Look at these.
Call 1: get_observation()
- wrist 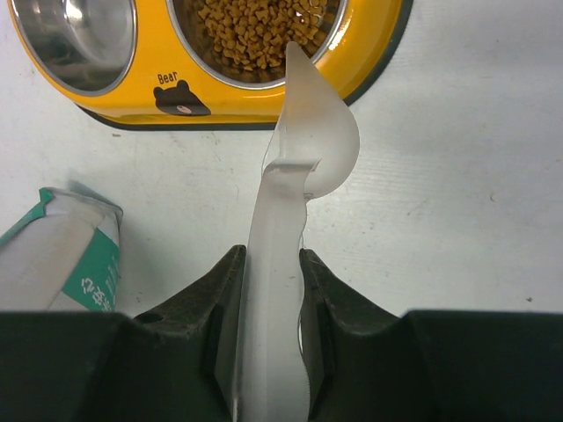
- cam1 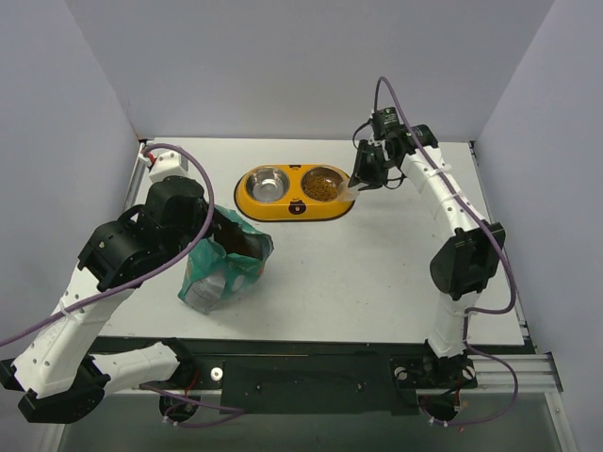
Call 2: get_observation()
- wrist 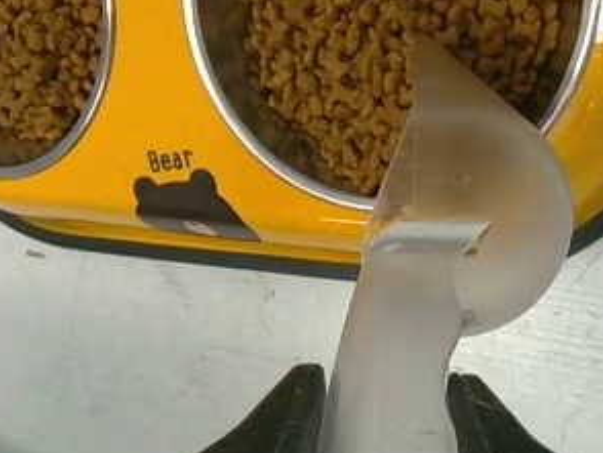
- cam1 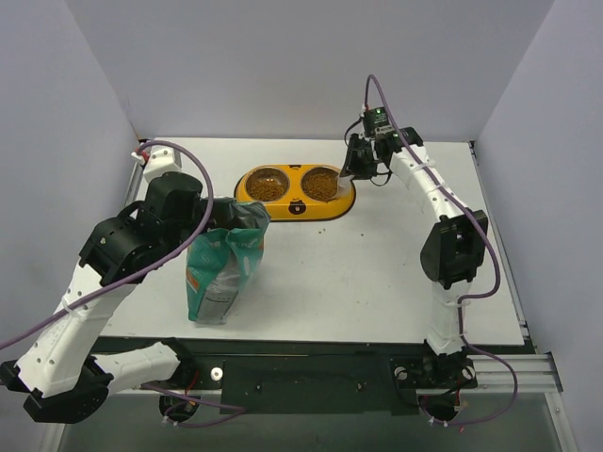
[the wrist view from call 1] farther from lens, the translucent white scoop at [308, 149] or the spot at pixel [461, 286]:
the spot at pixel [461, 286]
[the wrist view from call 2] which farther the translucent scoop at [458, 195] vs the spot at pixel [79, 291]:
the spot at pixel [79, 291]
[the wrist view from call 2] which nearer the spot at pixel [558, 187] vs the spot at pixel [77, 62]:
the spot at pixel [558, 187]
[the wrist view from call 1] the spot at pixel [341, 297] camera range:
8.8cm
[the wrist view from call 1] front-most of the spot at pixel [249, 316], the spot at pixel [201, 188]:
the spot at pixel [249, 316]
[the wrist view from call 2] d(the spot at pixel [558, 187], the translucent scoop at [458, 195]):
2.3cm
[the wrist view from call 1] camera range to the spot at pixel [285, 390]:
11.2cm
